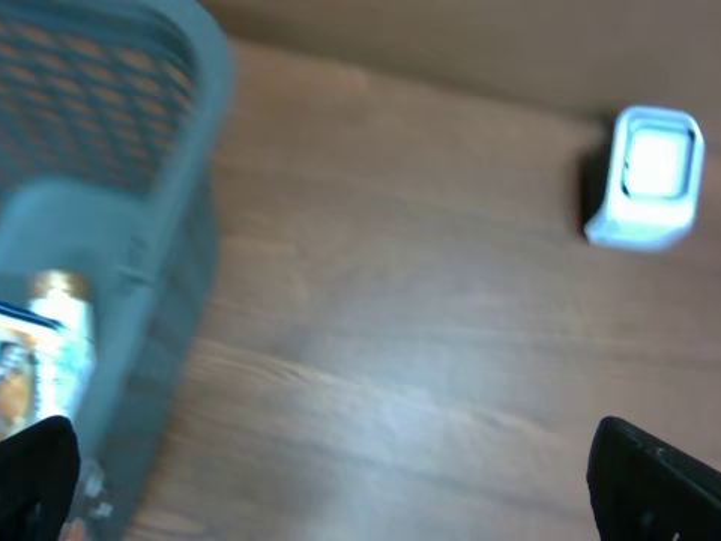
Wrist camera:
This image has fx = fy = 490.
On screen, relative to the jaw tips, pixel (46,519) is lower.
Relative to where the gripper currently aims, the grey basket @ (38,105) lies 0.23 metres left and 0.02 metres up.
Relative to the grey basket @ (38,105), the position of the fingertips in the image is lower.
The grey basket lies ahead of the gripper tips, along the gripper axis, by 0.34 metres.
